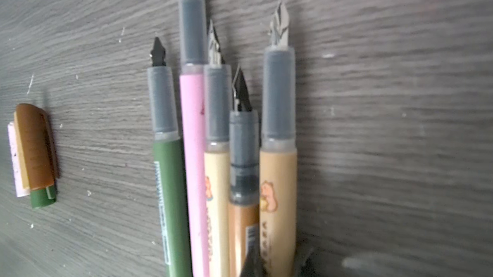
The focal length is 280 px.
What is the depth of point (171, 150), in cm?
12.1
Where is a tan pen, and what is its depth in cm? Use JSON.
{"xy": [279, 149], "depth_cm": 8.4}
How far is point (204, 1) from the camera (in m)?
0.109
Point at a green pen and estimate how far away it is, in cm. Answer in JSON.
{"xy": [168, 156], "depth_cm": 12.1}
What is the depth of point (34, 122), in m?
0.196
